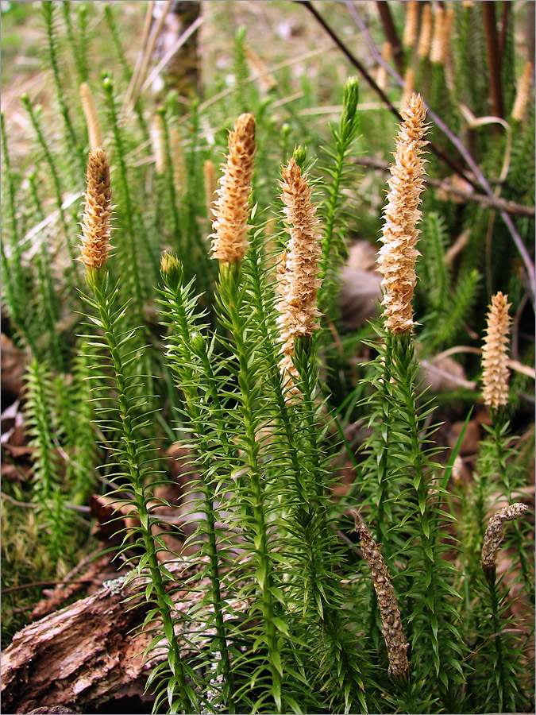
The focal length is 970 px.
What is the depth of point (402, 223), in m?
0.133
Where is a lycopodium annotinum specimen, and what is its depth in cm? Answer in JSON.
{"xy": [402, 218], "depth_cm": 13.3}
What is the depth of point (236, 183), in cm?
12.1
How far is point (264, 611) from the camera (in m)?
0.133
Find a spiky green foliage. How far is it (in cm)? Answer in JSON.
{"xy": [334, 191], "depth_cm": 16.6}
